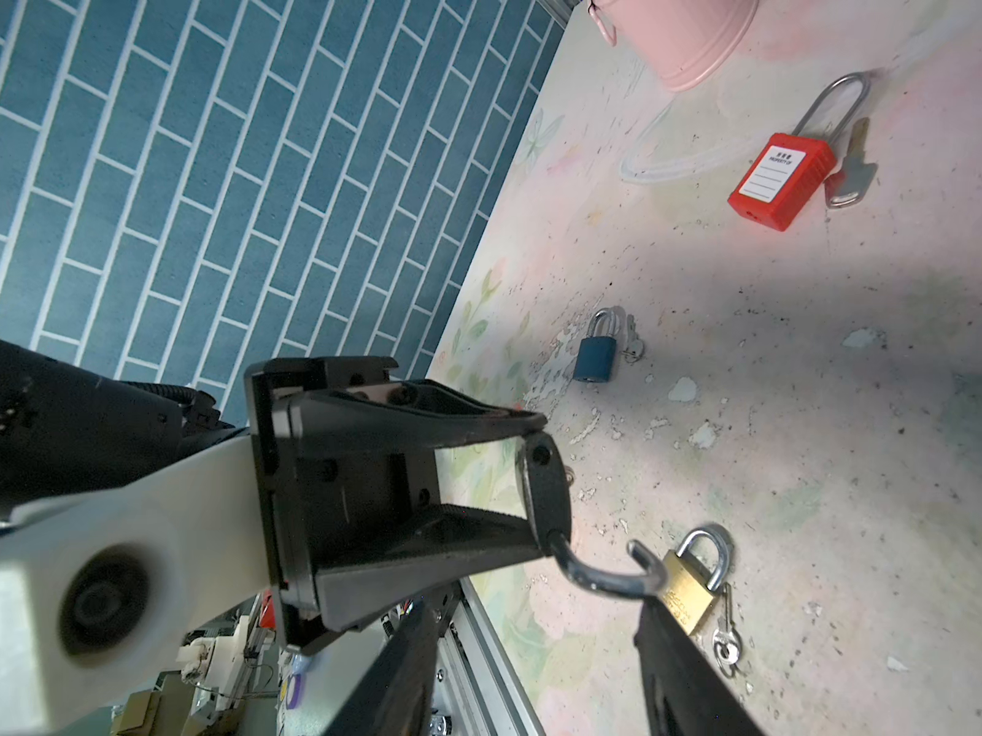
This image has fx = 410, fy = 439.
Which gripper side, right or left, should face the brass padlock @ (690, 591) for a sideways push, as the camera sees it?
right

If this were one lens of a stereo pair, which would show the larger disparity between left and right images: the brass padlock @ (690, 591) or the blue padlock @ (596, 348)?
the brass padlock

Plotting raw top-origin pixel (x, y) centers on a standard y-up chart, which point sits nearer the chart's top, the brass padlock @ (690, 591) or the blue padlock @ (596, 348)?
the brass padlock

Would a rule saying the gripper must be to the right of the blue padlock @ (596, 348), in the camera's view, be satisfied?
no

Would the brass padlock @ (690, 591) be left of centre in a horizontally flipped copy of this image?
yes

